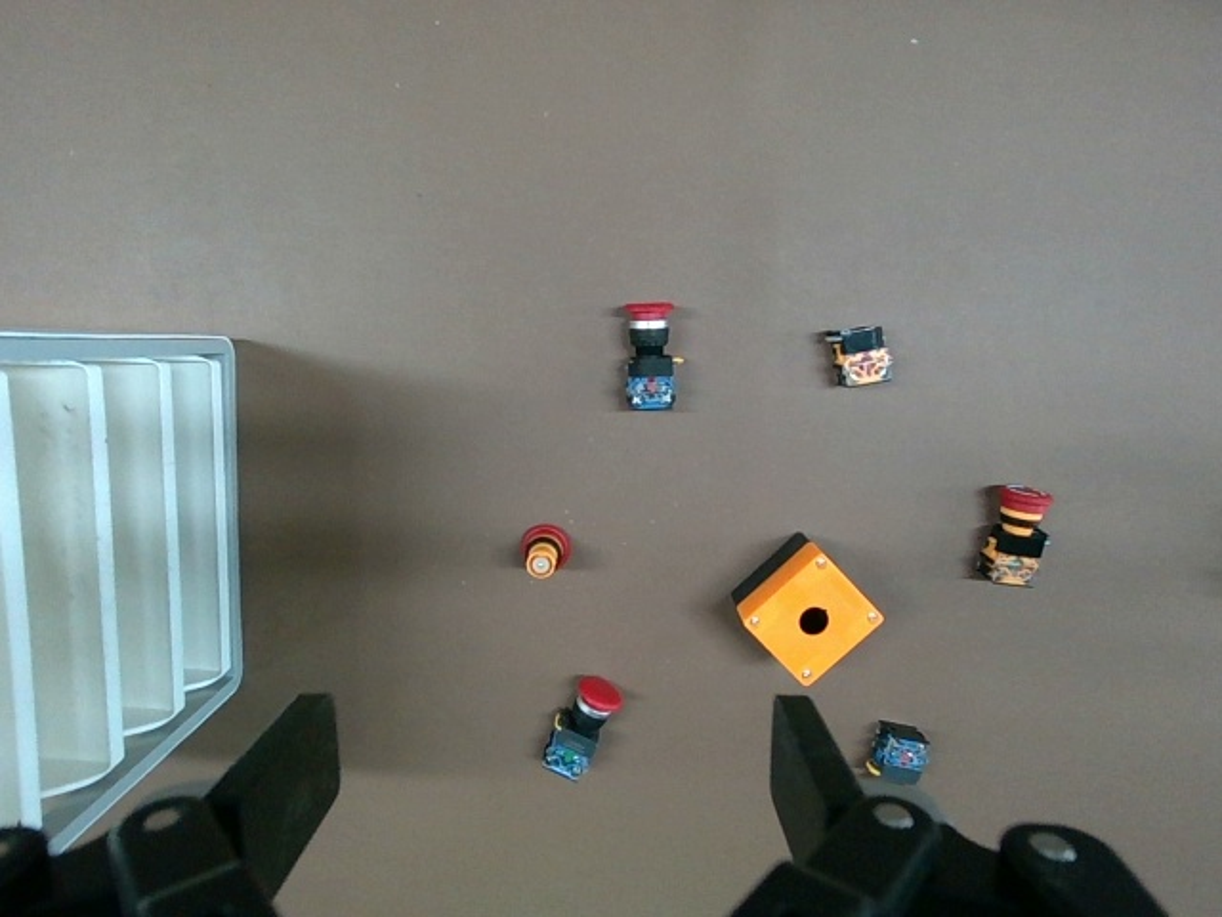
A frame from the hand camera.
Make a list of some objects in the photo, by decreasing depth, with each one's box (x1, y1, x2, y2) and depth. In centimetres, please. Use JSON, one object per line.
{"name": "small blue black block", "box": [865, 720, 930, 785], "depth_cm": 59.6}
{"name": "small orange black block", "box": [521, 523, 571, 579], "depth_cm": 55.6}
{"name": "small orange black block", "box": [825, 325, 894, 388], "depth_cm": 54.0}
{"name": "orange block with hole", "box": [731, 533, 884, 686], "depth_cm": 53.5}
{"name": "white plastic tray", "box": [0, 332, 241, 852], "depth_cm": 47.9}

